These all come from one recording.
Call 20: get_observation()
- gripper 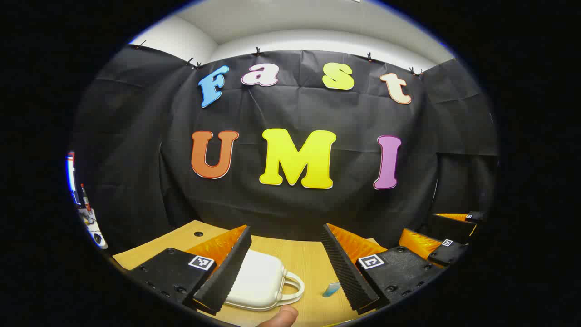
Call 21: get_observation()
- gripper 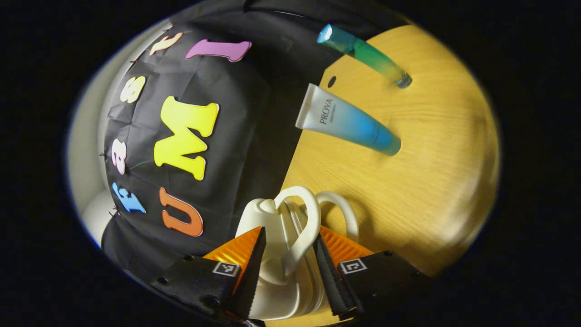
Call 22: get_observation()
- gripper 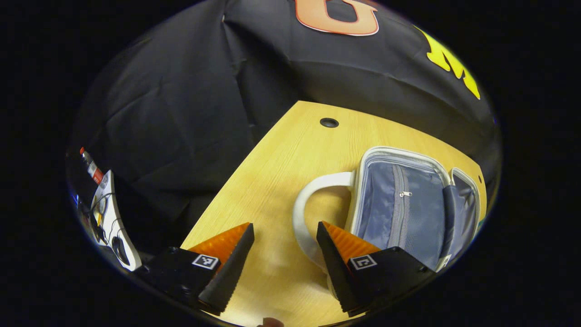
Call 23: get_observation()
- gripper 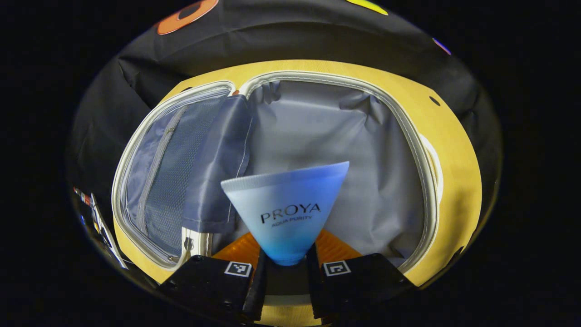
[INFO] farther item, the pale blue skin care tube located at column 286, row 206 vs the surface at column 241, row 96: The surface at column 241, row 96.
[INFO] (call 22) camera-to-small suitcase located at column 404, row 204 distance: 16 cm.
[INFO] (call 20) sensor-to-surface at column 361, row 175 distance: 65 cm.
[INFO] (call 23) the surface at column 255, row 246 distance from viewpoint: 10 cm.
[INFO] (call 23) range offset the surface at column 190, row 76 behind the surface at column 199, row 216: 25 cm.
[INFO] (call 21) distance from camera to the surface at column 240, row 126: 52 cm.
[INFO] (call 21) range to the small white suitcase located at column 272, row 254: 12 cm.
